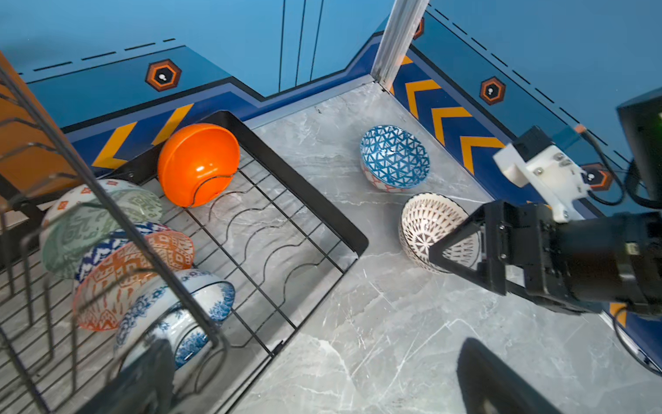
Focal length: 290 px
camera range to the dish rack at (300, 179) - 40.1 centimeters.
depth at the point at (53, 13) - 26.4 centimeters.
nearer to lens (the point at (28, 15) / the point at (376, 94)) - The point at (28, 15).
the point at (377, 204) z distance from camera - 48.7 centimeters.
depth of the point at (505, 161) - 28.4 centimeters.
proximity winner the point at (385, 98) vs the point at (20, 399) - The point at (20, 399).
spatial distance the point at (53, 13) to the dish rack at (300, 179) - 30.1 centimeters.
